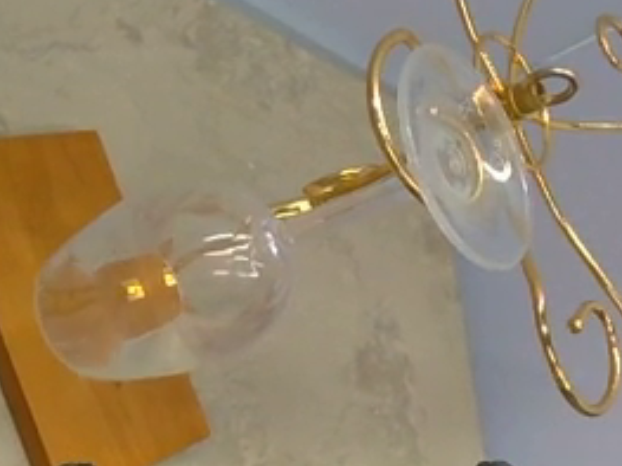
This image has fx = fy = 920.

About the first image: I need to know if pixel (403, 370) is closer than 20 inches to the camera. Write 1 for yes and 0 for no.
0
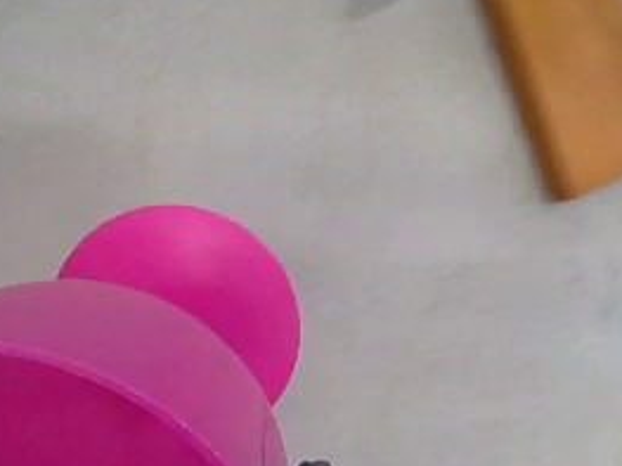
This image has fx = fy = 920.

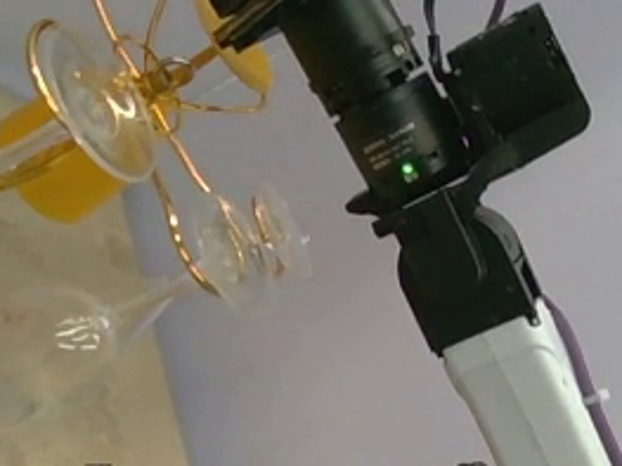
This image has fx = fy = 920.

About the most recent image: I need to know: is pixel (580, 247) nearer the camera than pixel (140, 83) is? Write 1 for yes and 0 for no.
0
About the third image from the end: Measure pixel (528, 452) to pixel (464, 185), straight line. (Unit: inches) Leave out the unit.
27.1
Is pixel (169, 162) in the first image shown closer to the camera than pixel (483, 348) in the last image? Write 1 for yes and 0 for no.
0
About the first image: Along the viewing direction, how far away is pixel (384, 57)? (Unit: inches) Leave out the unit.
10.7
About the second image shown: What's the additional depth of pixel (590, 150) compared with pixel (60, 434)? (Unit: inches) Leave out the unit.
10.3
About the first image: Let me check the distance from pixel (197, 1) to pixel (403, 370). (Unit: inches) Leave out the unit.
14.1
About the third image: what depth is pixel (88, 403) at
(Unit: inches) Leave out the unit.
33.8
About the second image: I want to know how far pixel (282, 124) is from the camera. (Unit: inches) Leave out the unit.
15.4
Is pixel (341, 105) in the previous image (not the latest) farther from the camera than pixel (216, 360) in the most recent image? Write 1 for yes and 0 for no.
0
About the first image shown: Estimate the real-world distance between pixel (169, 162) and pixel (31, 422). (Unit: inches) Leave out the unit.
9.5
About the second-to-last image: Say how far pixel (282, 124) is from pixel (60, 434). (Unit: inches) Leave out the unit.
9.5
